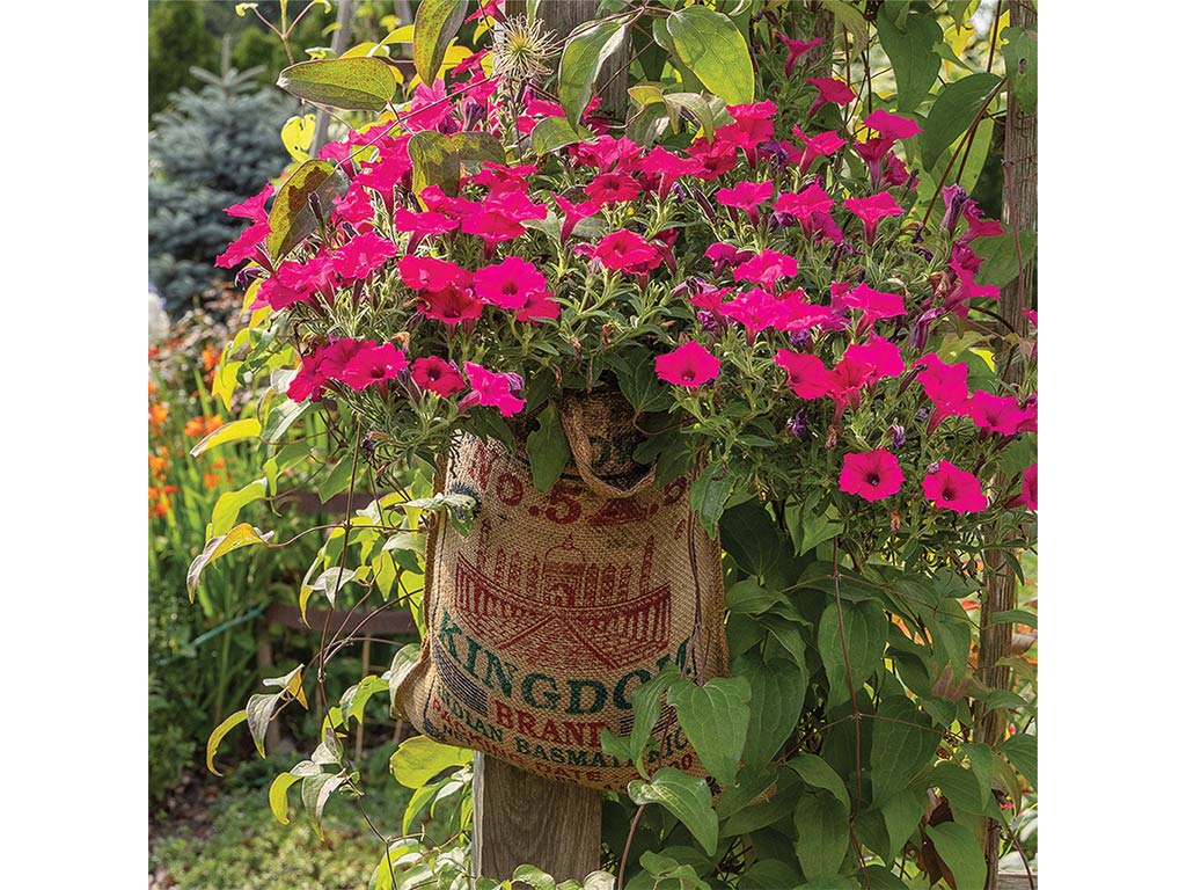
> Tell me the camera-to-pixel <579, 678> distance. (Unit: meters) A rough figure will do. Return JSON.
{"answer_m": 1.7}
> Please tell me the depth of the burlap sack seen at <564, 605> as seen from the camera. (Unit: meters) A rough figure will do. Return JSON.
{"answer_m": 1.7}
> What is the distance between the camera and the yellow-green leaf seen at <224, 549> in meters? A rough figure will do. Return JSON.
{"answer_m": 1.8}
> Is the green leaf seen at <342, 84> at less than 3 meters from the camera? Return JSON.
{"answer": true}
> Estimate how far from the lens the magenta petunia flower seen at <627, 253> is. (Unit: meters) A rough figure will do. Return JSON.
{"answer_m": 1.6}
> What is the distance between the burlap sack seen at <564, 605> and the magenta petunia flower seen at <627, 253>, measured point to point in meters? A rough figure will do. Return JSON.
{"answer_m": 0.3}
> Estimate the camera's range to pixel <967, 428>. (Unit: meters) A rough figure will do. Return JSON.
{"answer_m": 1.6}
